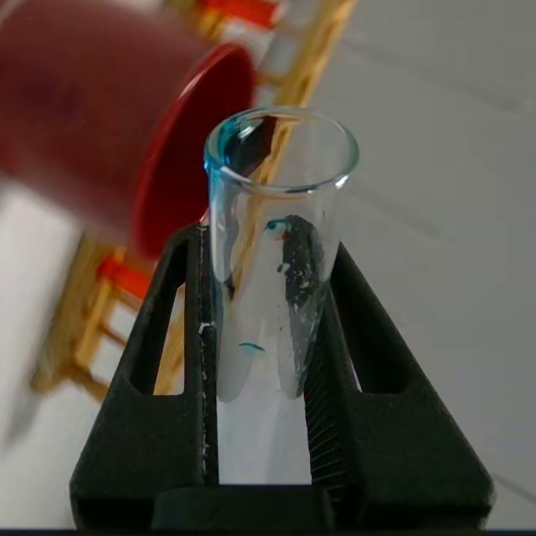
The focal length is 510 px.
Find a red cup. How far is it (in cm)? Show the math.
Pixel: (101, 94)
Edge pixels: (55, 202), (134, 9)
Apparent size = sqrt((134 - 55)^2 + (202 - 9)^2) = 209 px
Real size: about 6.4 cm
Distance = focal length * real size / apparent size = 510 * 6.4 / 209 = 15.6 cm
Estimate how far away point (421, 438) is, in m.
0.109
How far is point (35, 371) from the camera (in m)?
0.353
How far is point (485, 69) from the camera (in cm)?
42.7
